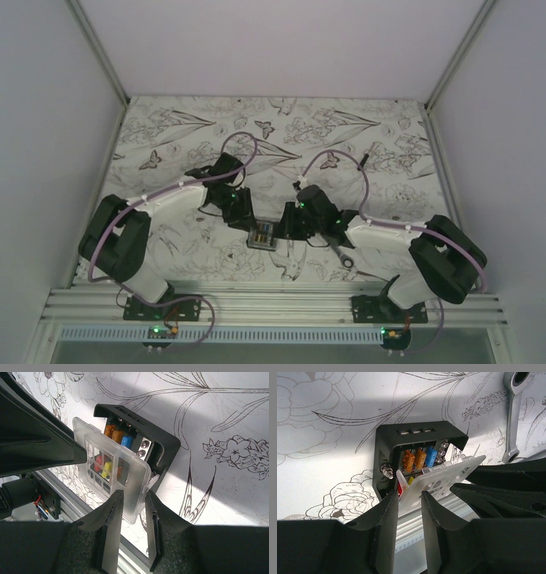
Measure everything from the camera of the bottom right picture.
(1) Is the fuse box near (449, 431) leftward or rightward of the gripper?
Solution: right
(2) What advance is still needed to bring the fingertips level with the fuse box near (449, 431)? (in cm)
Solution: 5.4
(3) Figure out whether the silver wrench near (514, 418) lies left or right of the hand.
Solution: right
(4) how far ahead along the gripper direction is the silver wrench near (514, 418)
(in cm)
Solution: 13.8
